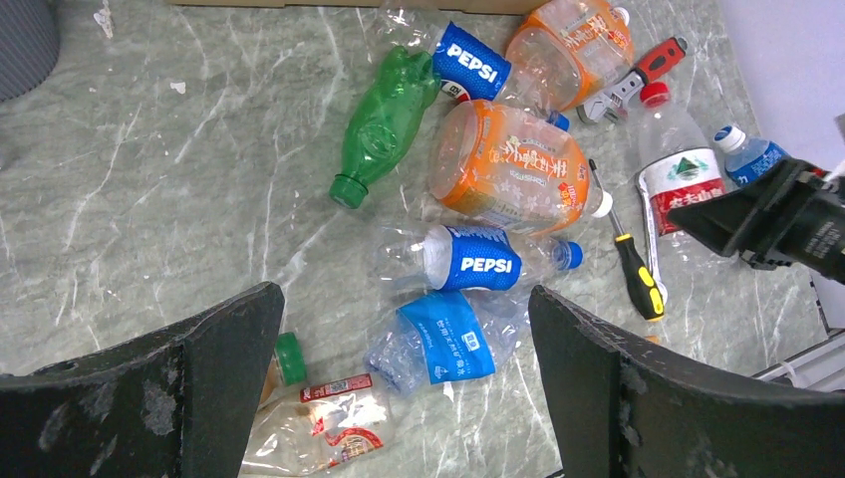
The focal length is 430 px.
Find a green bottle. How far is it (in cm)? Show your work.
Location: (383, 128)
Opposite edges: (342, 205), (423, 51)
Size in the image = √((423 - 342)² + (205 - 51)²) = 174 px
Physical size ≈ 16.2 cm
Depth = focal length · physical size / size in the image = 430 · 16.2 / 174 = 40.0 cm
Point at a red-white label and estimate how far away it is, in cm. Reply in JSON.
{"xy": [682, 176], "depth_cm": 51.1}
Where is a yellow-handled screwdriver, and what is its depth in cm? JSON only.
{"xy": [644, 293], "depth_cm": 48.2}
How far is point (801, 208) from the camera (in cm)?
36.5
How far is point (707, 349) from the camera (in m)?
0.534
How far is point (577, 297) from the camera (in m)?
0.478
